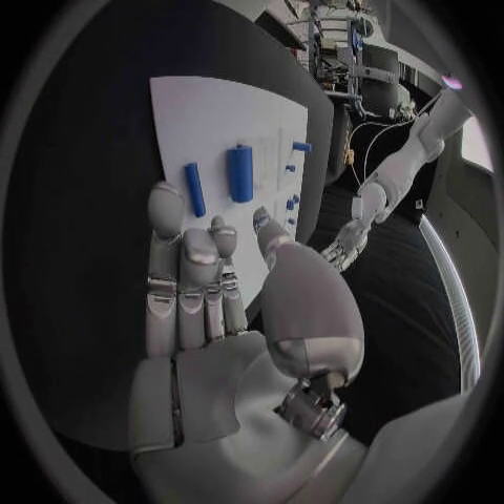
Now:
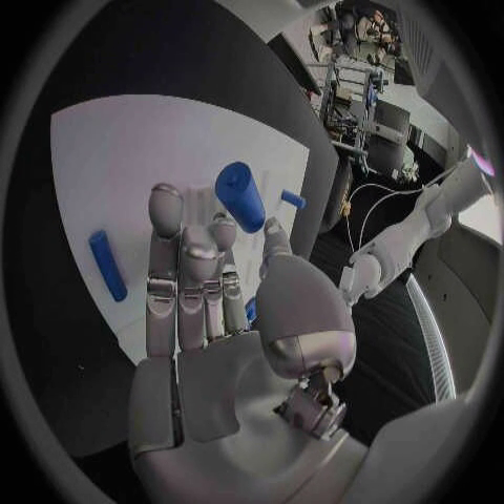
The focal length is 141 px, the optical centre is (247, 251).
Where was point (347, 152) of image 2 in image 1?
[341, 99]
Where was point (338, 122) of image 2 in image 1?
[328, 72]
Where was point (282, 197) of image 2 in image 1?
[293, 147]
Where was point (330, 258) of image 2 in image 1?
[339, 209]
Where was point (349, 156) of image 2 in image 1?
[344, 103]
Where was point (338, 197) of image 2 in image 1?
[340, 145]
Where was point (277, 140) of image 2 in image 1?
[282, 102]
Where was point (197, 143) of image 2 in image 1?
[233, 113]
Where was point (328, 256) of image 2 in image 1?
[338, 207]
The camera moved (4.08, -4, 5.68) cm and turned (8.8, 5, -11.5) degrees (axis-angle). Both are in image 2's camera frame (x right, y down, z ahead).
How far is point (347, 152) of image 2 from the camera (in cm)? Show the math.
Match in image 1: (341, 99)
Lens distortion: too large to triangulate
Estimated depth ~ 106.0 cm
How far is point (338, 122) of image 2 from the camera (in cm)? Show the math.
Match in image 1: (328, 72)
Lens distortion: too large to triangulate
Estimated depth ~ 95.0 cm
